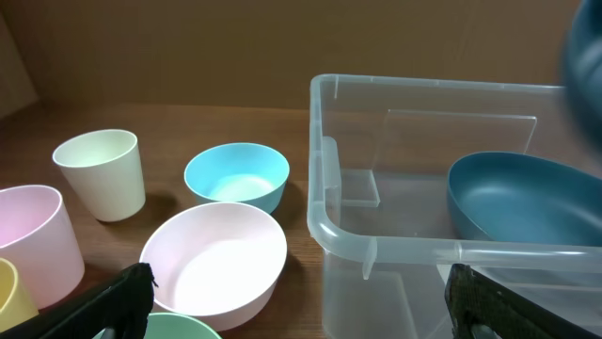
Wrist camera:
### Left or right of the gripper: the blue bowl at pixel <237, 173>?
From what I can see, left.

### What advance is still needed to bring the fingertips level with the blue bowl at pixel <237, 173>?
Around 305 mm forward.

